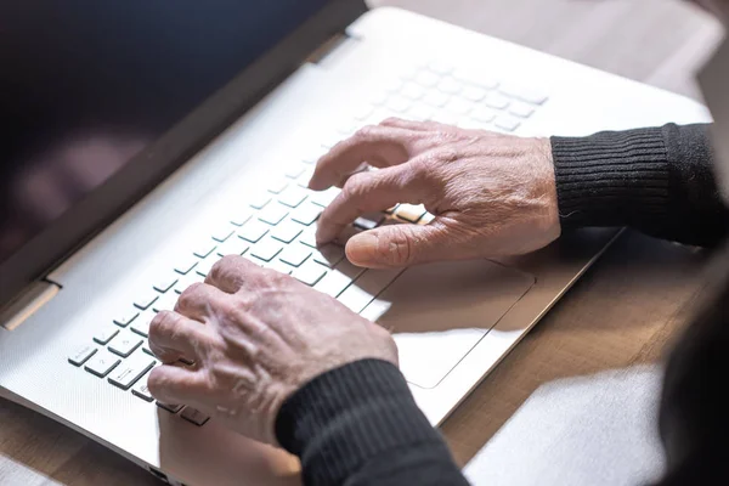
distance camera the laptop keyboard
Answer in centimetres. Number only. -> 86.4
need distance the spot at (201, 299) to the ribbed cuff seen at (611, 177)
Answer in centimetres. Number only. -> 24.4
Could you estimate how far the ribbed cuff seen at (611, 177) is from the camera? Answer in centimetres. Number only. -> 82.4
Less than 40 cm from the camera: is that where the spot at (519, 305) is? (Y/N) -> N
How much distance separates the camera from the spot at (40, 235)? Answer in centimetres. Number only. -> 84.0
Depth estimate for the spot at (201, 299), please. Answer in centimetres. Number only. -> 77.5
Estimate how far from the lens the spot at (383, 264) is. Answer in centimetres. Number only. -> 80.9
